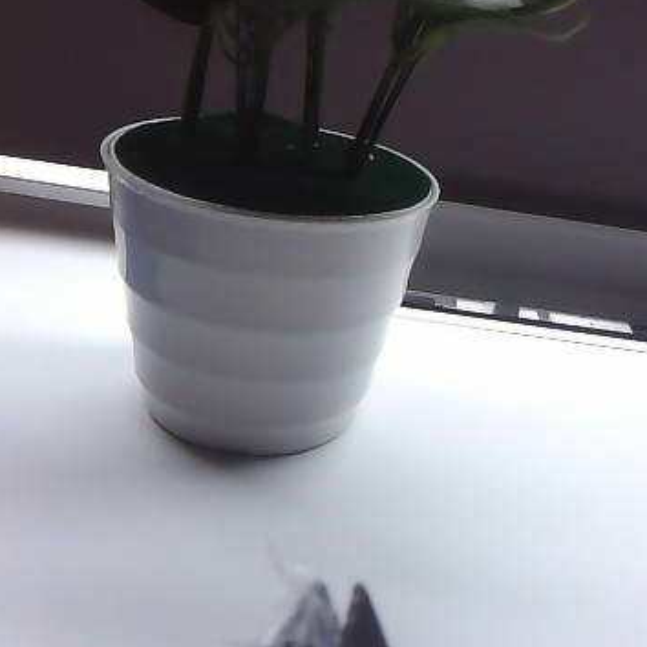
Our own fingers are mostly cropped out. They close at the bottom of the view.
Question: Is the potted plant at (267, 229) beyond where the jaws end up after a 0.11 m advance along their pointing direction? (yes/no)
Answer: Yes.

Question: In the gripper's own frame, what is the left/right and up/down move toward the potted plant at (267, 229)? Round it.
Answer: Left 5 cm, then down 7 cm.

